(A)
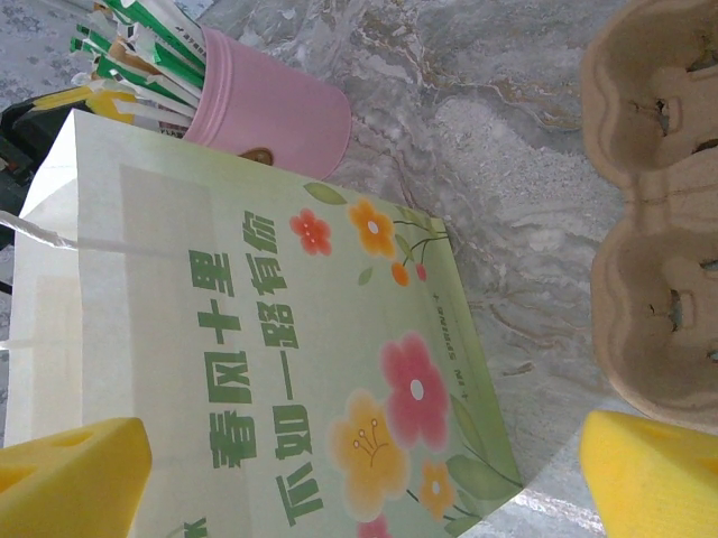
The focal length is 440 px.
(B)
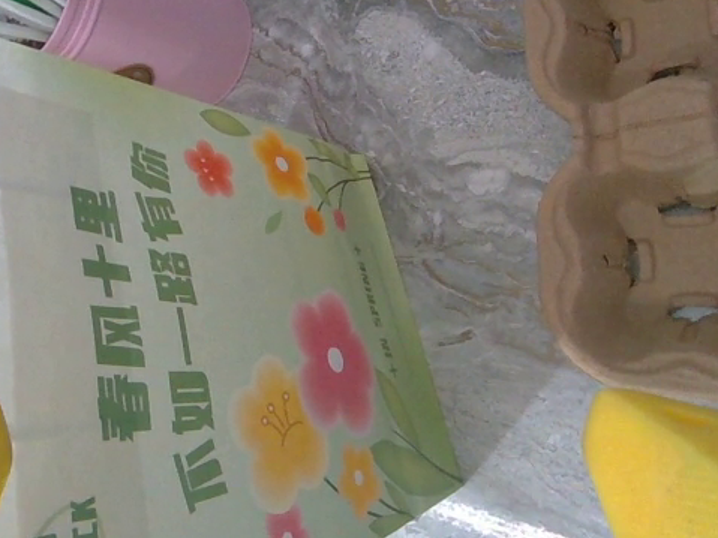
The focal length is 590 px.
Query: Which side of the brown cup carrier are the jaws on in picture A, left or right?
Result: left
